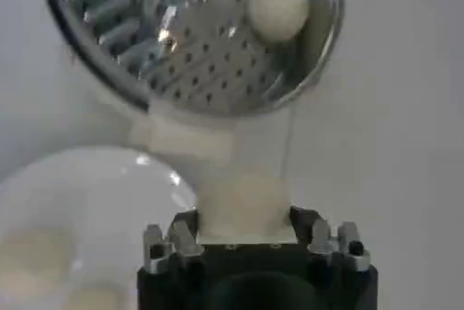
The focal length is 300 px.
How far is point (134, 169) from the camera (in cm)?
41.4
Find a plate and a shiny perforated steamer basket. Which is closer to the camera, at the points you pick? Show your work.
Plate: pixel (94, 191), depth ~ 40.0 cm
Shiny perforated steamer basket: pixel (154, 26), depth ~ 30.2 cm
Compare the depths: 30.2 < 40.0
Closer: shiny perforated steamer basket
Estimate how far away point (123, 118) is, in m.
0.43
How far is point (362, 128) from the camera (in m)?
0.64
